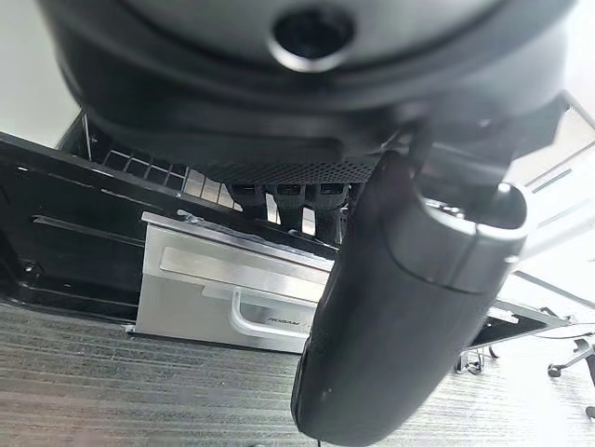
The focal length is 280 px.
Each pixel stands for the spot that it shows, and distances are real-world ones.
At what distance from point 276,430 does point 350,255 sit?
70.2 centimetres

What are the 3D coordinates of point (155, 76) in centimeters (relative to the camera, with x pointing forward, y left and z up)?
(4.9, 2.7, 2.7)

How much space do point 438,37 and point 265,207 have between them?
0.434 feet

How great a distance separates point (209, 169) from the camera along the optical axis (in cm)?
9.1

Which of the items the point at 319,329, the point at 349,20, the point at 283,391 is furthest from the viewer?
the point at 283,391

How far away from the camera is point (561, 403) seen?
1.269 metres

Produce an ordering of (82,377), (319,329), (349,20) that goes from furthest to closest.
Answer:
(82,377) > (319,329) > (349,20)

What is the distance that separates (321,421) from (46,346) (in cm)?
65.6

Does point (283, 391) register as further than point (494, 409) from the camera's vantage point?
No

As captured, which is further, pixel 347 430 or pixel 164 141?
pixel 347 430

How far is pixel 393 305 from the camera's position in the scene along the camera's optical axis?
0.066m

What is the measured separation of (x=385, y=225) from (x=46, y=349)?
27.49 inches

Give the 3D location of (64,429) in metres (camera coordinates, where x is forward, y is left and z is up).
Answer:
(0.473, 0.420, -0.332)

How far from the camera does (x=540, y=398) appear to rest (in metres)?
1.190

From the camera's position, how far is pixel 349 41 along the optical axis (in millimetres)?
46

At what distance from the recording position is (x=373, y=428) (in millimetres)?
88

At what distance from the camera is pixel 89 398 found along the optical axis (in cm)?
50.6

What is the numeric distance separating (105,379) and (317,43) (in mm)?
686

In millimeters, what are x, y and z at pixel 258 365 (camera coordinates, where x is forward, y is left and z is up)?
(667, 122, -308)

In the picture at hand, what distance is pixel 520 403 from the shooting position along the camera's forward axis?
3.608 feet

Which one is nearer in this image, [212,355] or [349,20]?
[349,20]

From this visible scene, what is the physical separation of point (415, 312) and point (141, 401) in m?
0.659

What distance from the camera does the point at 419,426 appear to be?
823mm
